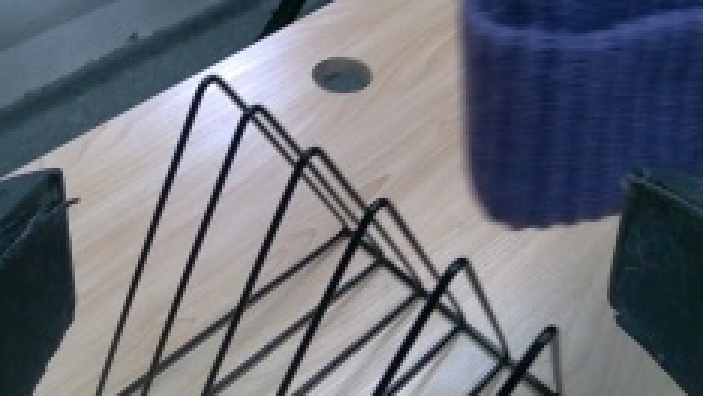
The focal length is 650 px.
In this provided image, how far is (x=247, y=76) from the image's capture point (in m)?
0.532

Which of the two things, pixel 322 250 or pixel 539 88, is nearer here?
pixel 539 88

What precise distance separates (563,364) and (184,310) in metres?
0.216

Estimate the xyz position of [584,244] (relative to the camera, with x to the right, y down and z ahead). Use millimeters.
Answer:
(146, 29, 439)

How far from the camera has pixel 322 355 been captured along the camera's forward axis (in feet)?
1.214

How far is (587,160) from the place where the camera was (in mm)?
176

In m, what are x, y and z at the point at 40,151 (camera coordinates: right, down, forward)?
(-0.629, -0.093, 1.250)

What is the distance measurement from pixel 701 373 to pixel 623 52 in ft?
0.318

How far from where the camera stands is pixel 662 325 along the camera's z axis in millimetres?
92

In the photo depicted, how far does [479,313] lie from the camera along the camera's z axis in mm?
397

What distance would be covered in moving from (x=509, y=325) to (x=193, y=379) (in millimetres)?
182

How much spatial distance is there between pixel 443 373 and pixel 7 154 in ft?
3.794

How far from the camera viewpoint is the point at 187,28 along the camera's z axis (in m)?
1.563

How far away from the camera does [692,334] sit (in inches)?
3.42

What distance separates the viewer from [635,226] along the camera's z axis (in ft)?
0.309

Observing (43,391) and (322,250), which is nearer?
(43,391)

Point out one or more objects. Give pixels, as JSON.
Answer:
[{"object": "wire rack", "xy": [340, 355]}]

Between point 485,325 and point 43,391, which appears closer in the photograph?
point 43,391
